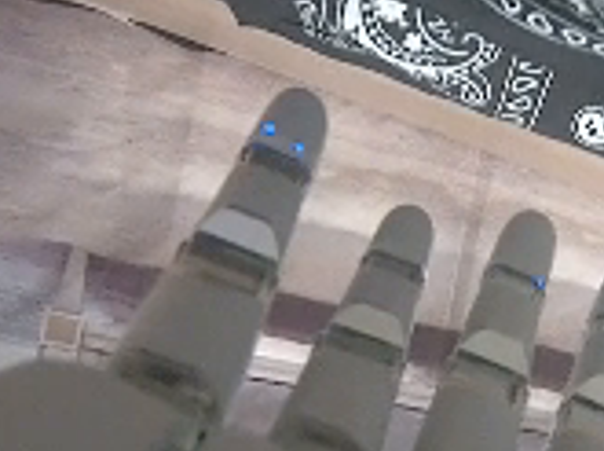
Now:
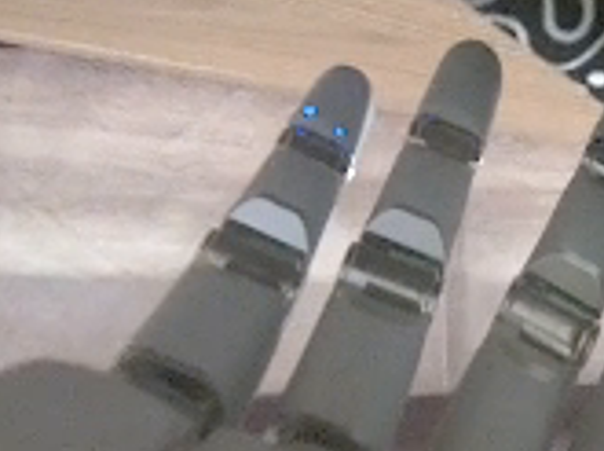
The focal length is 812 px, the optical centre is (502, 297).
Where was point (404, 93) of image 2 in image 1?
[459, 137]
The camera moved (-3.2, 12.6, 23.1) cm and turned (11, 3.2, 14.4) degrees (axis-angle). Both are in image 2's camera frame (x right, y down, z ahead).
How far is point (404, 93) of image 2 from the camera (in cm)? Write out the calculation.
In image 1: (459, 137)
Lens distortion: small, but non-square pixels can throw off triangulation
Depth ≈ 43.8 cm
